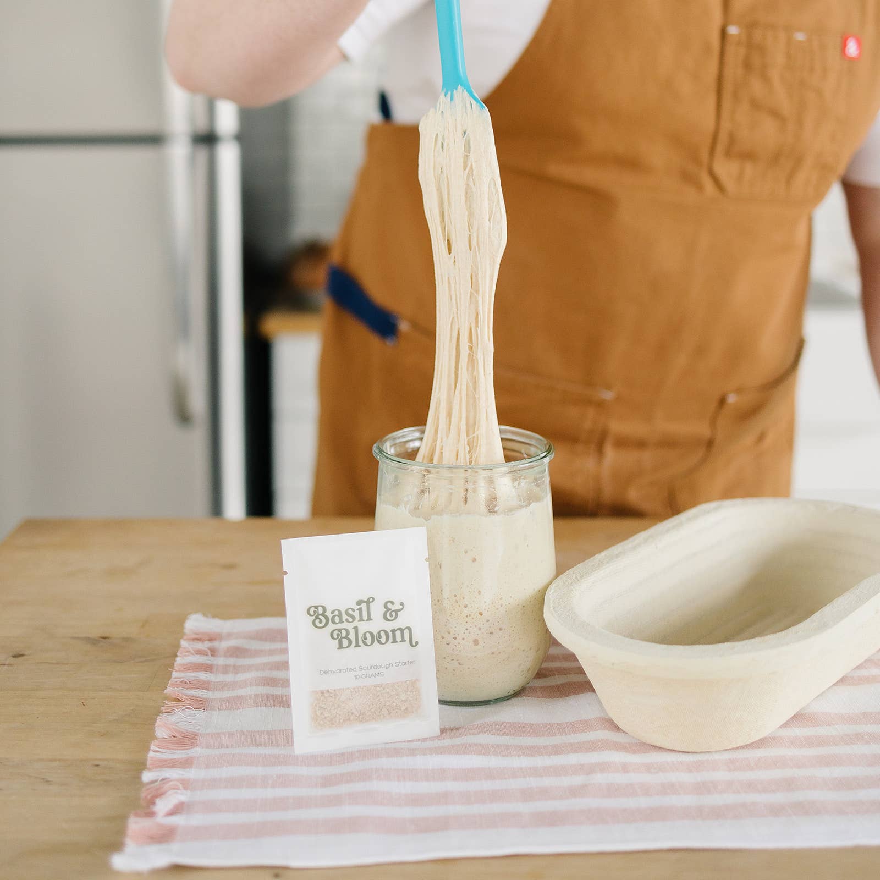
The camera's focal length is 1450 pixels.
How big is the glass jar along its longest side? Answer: Somewhere around 15.4 cm.
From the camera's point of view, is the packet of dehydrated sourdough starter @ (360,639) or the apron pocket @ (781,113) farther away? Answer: Probably the apron pocket.
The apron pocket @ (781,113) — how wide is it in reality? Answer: I'd say 13.0 cm.
